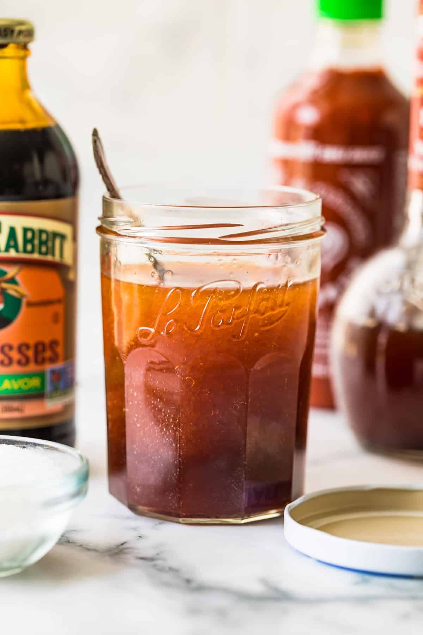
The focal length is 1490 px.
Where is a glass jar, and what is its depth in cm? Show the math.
Position in the image: (209, 349)
Endpoints: (204, 522), (214, 192)
Span in the image = √((214 - 204)² + (522 - 192)²) = 330 px
Real span ≈ 12.1 cm
Depth = focal length × real span / span in the image = 1490 × 12.1 / 330 = 54.6 cm
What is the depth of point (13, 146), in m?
0.58
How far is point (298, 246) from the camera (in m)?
0.55
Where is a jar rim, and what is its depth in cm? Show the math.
Position in the image: (213, 215)
Endpoints: (99, 219), (322, 217)
Span in the image = √((322 - 99)² + (219 - 217)²) = 223 px
Real span ≈ 8.1 cm
Depth = focal length × real span / span in the image = 1490 × 8.1 / 223 = 54.1 cm
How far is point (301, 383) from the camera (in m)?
0.57
